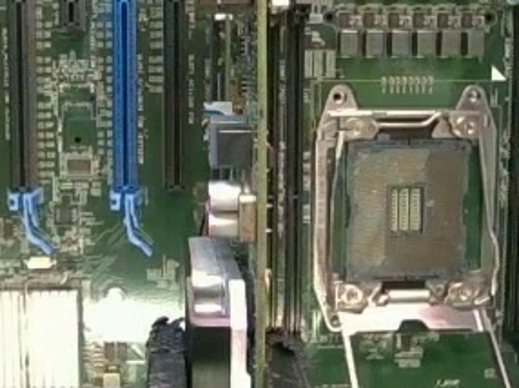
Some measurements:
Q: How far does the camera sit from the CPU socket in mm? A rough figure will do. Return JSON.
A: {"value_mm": 295}
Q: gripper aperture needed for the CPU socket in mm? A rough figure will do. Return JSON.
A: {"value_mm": 75}
